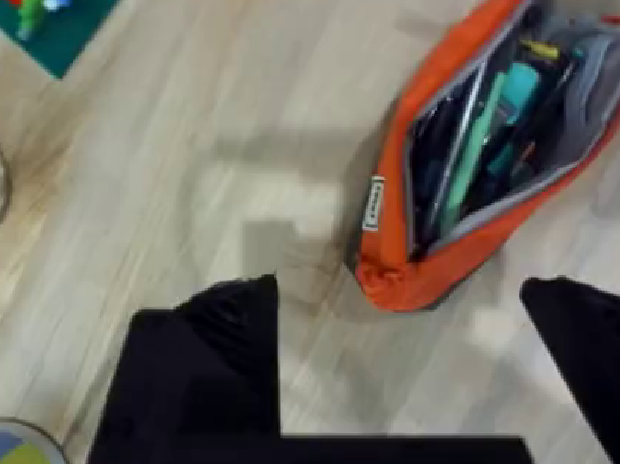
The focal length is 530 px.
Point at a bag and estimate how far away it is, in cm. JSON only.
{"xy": [419, 249], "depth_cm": 34.2}
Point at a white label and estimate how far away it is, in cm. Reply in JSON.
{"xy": [374, 207], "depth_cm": 36.2}
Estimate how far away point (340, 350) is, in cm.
41.3
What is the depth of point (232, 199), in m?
0.413
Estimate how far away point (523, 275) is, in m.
0.394
